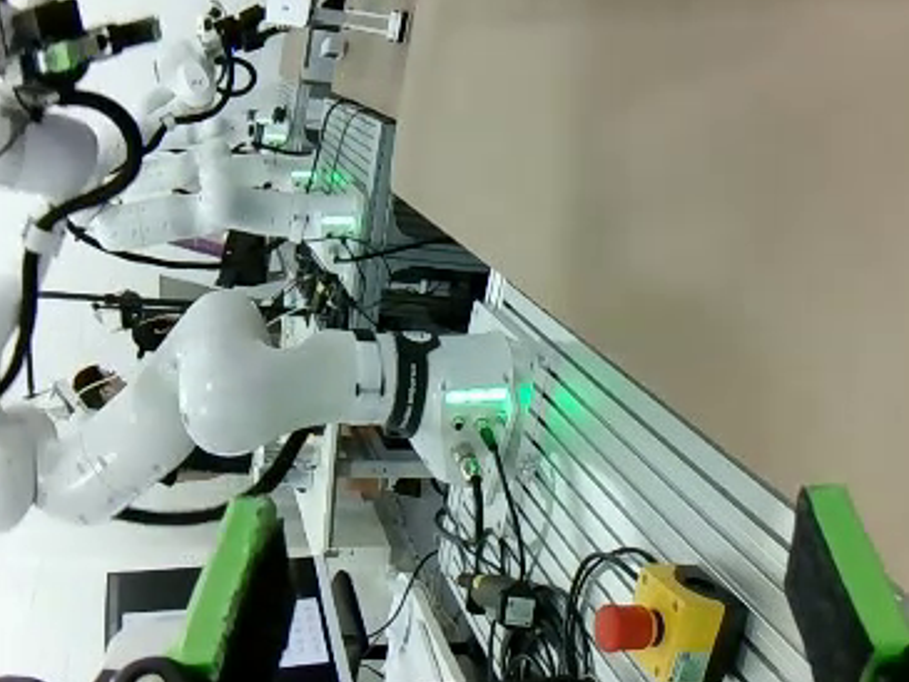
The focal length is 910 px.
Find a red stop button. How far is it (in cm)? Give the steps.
Location: (651, 623)
Endpoints: (593, 628), (663, 628)
Span in pixels = 663 − 593 = 70 px
Real span ≈ 5.2 cm
Distance = focal length × real span / span in pixels = 910 × 5.2 / 70 = 67.6 cm
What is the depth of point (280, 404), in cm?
94.1
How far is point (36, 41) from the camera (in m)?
0.76
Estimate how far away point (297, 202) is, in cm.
214.7
